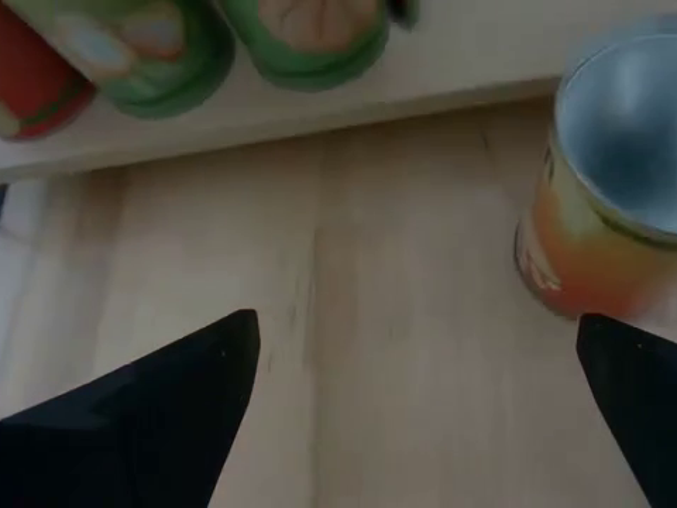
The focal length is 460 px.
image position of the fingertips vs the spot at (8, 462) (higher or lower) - higher
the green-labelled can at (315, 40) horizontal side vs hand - left
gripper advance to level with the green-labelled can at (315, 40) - 4.1 inches
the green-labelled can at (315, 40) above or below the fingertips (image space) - above
